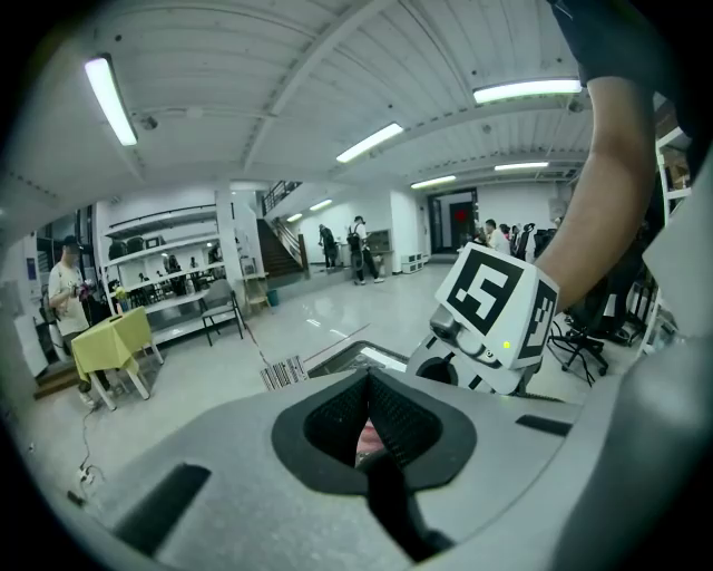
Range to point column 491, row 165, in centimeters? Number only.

281.8

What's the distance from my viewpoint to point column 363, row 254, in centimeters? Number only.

376.5

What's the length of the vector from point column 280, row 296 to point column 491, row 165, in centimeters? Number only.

554.9

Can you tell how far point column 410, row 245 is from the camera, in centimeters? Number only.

500.5

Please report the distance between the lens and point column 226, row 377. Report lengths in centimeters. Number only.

118.3

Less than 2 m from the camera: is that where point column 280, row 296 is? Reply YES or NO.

NO

